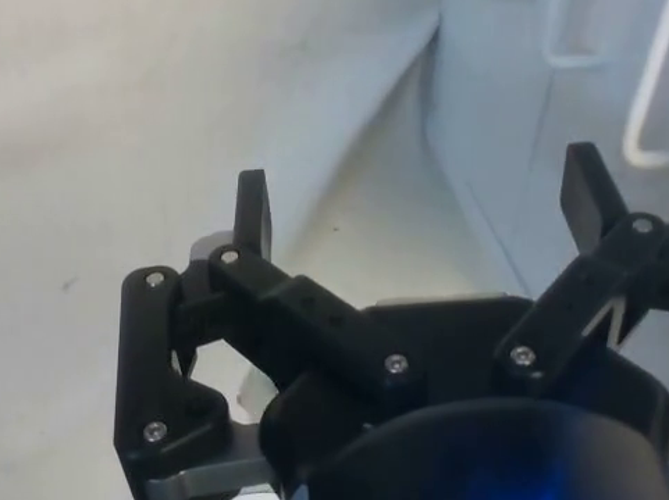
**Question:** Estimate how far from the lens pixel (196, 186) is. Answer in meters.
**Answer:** It's roughly 0.588 m from the lens.

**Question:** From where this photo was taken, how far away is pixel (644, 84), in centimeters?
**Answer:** Close to 29.9 cm.

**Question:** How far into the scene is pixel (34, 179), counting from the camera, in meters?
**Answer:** That's 0.563 m.

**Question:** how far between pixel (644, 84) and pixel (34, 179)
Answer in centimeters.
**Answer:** Somewhere around 40.4 cm.

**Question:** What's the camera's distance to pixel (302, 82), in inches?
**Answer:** I'd say 21.8 in.

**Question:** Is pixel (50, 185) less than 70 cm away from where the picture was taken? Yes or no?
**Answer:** yes

